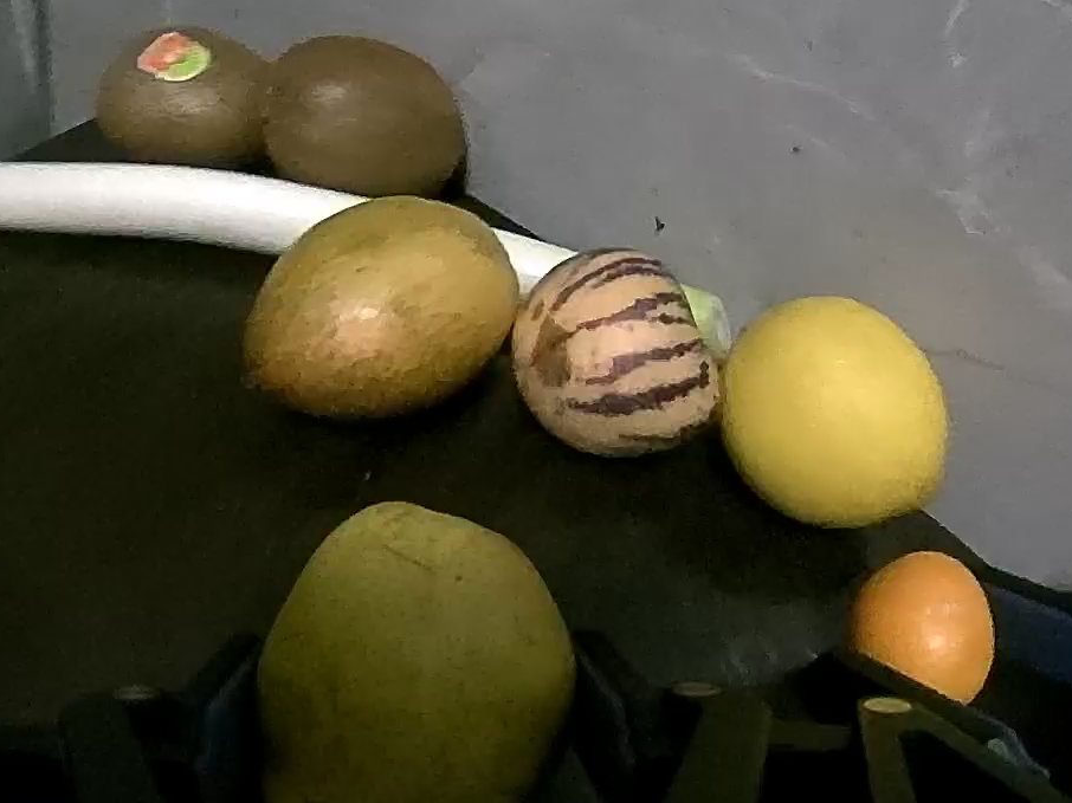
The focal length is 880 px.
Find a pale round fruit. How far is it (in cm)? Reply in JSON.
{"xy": [830, 396], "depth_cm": 18.2}
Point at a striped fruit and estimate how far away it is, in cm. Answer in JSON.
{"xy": [613, 364], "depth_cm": 19.2}
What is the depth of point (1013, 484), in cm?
20.0
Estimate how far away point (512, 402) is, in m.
0.235
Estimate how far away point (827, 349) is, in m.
0.184
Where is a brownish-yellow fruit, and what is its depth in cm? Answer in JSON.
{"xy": [389, 306], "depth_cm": 19.1}
